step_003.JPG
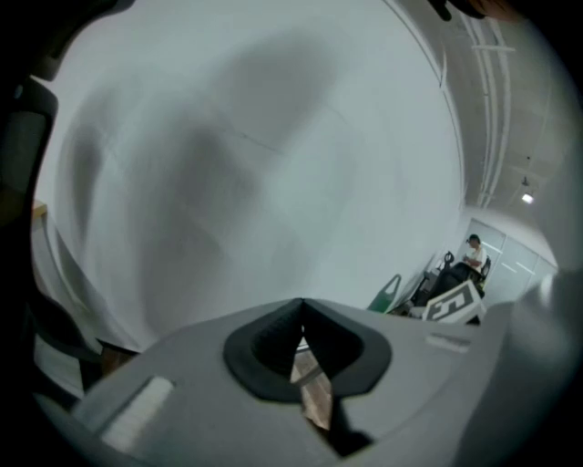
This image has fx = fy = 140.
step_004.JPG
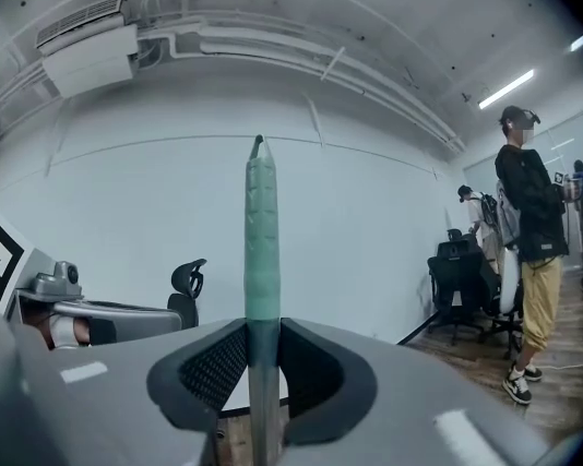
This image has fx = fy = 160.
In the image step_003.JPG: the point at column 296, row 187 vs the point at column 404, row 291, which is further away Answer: the point at column 404, row 291
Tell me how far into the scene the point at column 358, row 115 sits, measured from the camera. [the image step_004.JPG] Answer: 73.5 inches
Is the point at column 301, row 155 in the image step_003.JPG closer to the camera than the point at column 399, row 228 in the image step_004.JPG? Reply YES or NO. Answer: YES
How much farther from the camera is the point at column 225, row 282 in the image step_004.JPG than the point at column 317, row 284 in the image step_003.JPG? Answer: 16.7 inches
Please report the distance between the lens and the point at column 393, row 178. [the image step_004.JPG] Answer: 72.3 inches
